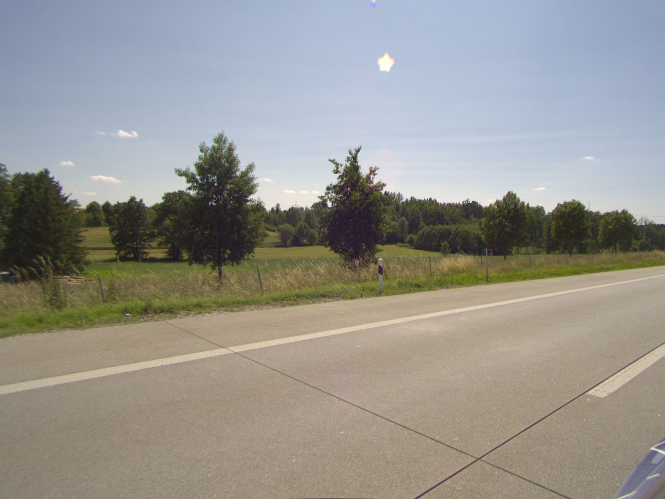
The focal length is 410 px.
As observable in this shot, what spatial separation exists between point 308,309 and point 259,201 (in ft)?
50.7

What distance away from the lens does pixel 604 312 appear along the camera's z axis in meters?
9.26

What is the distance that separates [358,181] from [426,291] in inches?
676

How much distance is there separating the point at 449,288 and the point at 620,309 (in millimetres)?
5776

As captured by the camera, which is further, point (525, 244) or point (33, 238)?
point (33, 238)

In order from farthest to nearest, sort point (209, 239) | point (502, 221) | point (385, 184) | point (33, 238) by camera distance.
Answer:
point (33, 238) → point (502, 221) → point (385, 184) → point (209, 239)

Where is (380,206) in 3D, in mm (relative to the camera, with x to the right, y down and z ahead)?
(3269, -2797, 27846)

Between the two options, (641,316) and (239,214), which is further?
(239,214)

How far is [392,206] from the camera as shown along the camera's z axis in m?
28.0

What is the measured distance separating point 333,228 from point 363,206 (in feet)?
8.80

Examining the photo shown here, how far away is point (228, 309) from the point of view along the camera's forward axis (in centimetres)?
978

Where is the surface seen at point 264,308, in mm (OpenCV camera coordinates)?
(-1674, 1385, 10107)

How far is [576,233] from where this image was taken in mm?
50961

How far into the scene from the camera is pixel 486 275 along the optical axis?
19.9 m

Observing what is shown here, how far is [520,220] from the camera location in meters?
42.2

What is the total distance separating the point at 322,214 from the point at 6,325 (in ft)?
70.1

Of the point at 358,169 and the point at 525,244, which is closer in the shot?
the point at 358,169

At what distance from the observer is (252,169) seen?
23750 mm

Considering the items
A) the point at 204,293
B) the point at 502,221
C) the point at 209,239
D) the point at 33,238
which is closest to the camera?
the point at 204,293

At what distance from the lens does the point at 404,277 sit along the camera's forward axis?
1678 centimetres

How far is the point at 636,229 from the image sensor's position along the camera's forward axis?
6292 centimetres

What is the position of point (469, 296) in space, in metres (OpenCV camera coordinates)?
(3.98, 1.31, 11.98)

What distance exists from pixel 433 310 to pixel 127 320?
6458 mm
